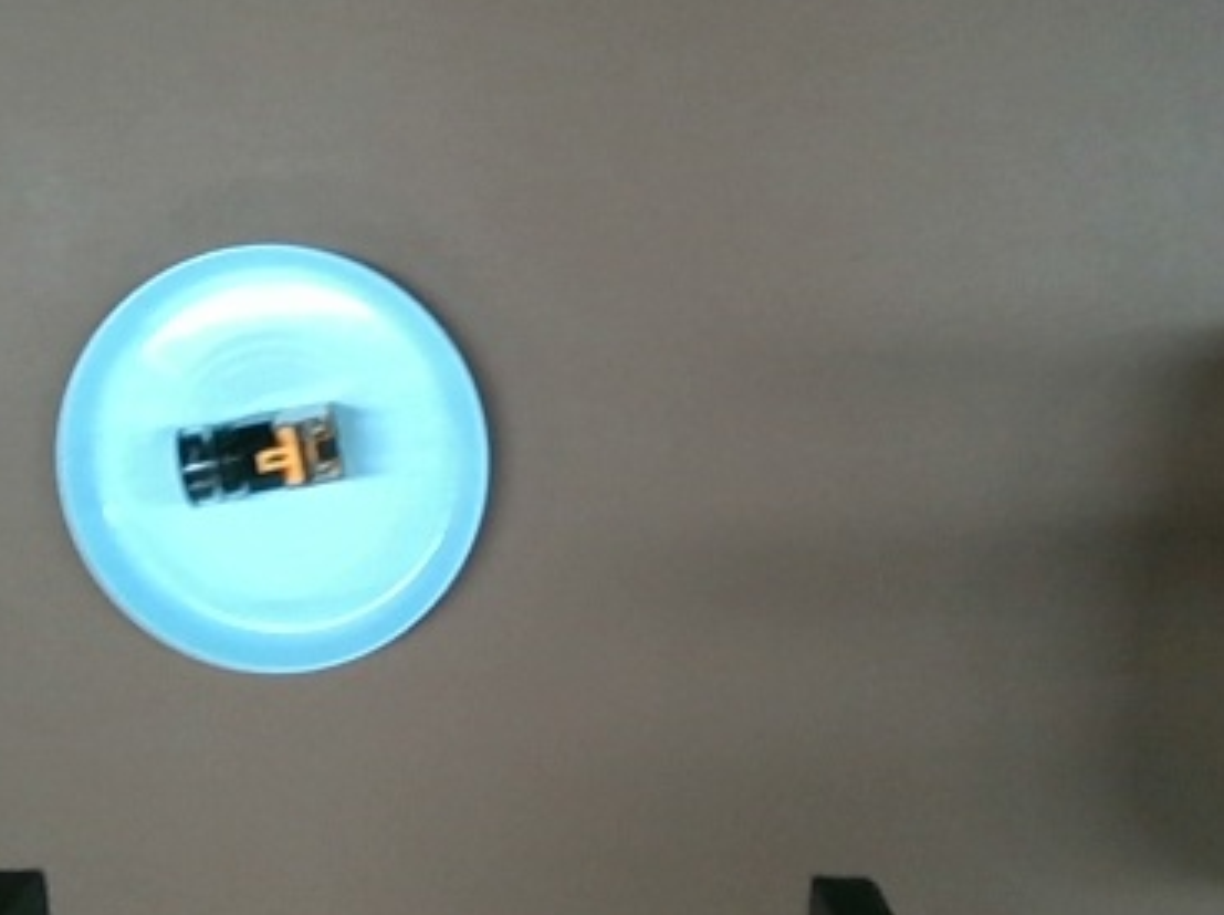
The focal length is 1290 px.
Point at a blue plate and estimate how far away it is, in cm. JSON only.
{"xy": [276, 581], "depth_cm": 56.8}
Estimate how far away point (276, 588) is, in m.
0.57
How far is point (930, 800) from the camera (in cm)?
57.7
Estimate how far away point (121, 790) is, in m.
0.59
